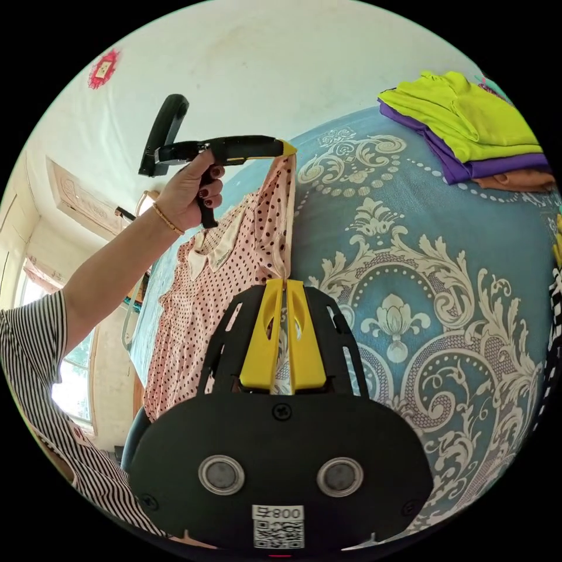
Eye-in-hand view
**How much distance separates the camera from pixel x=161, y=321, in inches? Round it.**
About 21 inches.

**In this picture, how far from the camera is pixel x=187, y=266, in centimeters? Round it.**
Looks like 56 centimeters.

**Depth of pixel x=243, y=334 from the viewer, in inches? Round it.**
3 inches or so.

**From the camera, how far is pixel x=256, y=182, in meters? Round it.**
0.48 meters from the camera.

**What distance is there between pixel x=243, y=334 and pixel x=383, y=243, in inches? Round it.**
They're about 7 inches apart.

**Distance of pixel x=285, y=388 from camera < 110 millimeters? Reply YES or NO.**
NO

